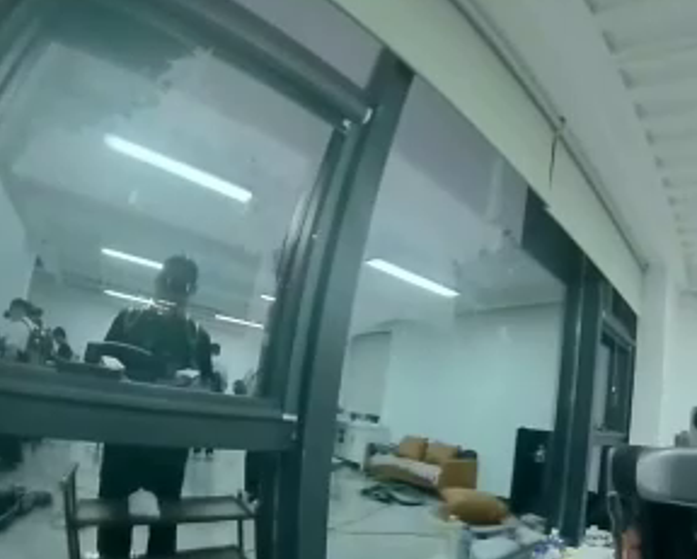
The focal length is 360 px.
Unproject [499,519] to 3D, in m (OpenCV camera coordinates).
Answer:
(0.696, 1.236, 1.510)

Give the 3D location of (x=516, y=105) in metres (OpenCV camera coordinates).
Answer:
(0.628, -0.775, 1.450)

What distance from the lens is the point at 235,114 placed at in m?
0.926

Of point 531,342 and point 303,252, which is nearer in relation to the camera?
point 303,252

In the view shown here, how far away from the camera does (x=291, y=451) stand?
0.813 m

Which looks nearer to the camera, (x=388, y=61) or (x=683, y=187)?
(x=388, y=61)

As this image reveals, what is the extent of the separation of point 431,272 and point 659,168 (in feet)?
6.315

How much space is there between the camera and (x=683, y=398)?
7.392ft

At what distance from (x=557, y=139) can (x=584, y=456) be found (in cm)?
179.1

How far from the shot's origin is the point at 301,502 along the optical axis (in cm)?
75.0

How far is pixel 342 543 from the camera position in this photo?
108.9 centimetres

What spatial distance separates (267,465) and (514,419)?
1358 millimetres

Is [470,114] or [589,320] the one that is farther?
[589,320]

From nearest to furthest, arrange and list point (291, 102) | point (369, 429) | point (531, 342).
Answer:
point (291, 102), point (369, 429), point (531, 342)

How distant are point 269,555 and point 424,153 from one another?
130.3 cm

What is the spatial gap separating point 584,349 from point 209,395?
2022 mm

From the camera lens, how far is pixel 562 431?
1.731 metres

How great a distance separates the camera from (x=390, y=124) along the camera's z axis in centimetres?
107.1

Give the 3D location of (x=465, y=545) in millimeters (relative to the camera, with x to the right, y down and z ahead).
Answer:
(449, 1230, 1356)

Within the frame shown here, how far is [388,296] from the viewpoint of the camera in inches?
50.45

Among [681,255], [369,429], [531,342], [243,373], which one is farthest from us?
[681,255]

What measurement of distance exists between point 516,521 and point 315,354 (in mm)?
1625

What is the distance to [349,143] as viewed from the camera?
3.363ft
